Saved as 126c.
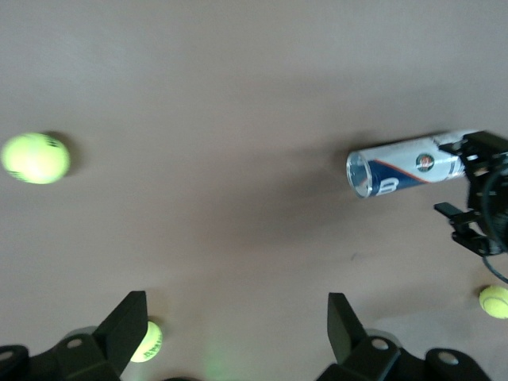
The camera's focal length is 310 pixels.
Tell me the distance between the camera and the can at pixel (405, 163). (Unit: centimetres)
44.9 cm.
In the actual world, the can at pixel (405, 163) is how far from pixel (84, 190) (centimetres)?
48.3 cm.
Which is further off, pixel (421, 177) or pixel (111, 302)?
Pixel (111, 302).
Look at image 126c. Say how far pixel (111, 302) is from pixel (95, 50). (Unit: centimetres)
41.6 cm.
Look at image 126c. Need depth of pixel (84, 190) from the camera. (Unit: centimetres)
46.8 cm.
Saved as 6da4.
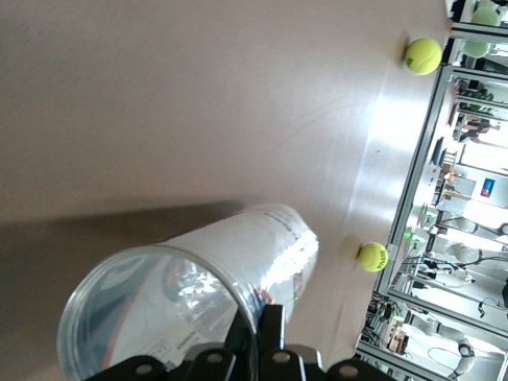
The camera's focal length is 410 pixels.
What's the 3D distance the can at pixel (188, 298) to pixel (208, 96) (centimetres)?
12.8 cm.
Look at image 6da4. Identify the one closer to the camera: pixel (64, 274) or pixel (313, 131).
Pixel (64, 274).
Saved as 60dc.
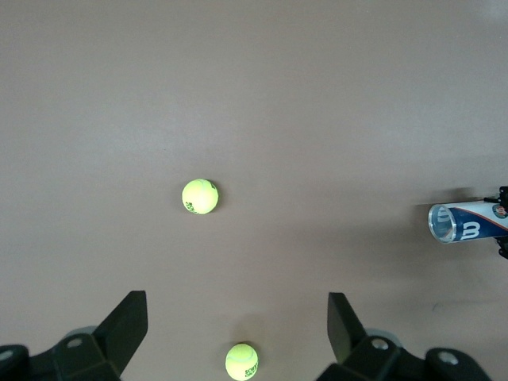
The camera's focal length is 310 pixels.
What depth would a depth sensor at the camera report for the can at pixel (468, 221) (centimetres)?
53.7 cm.
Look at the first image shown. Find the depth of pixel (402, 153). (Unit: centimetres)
45.4 cm.
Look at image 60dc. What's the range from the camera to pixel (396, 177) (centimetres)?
62.2 cm.
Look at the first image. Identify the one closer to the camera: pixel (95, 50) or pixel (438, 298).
Pixel (95, 50).
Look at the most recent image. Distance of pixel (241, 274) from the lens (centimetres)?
64.9 cm.
